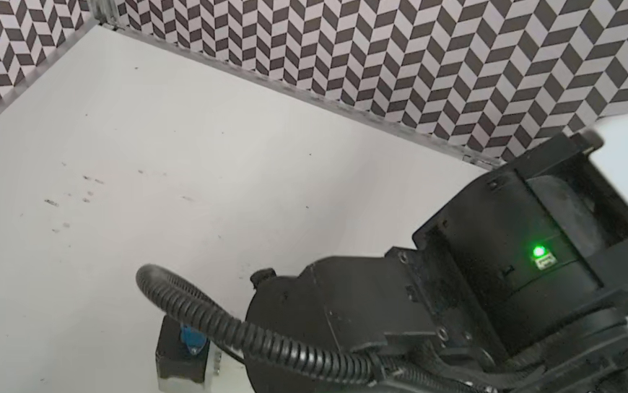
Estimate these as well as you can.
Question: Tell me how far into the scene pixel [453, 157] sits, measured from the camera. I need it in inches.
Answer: 29.5

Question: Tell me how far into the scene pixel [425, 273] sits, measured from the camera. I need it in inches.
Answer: 8.8

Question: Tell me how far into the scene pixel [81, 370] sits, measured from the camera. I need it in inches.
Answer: 18.0

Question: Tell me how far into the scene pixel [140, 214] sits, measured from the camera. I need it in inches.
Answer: 22.8

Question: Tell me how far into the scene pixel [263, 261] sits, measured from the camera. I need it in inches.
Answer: 22.3

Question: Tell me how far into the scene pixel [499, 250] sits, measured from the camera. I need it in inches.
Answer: 8.2

